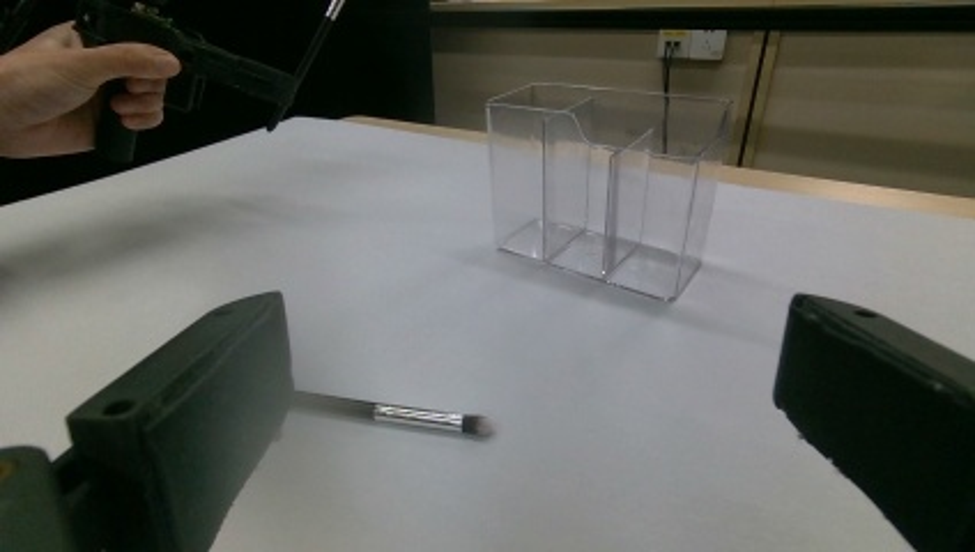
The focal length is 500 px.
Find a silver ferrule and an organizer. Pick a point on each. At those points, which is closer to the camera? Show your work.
Silver ferrule: pixel (396, 415), depth ≈ 22.3 cm
Organizer: pixel (608, 155), depth ≈ 26.3 cm
Compare the depths: 22.3 < 26.3
Closer to the camera: silver ferrule
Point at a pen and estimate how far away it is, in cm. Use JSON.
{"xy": [451, 422], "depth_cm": 21.7}
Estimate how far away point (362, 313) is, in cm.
29.5
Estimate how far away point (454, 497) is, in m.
0.189
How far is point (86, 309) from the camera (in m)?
0.318
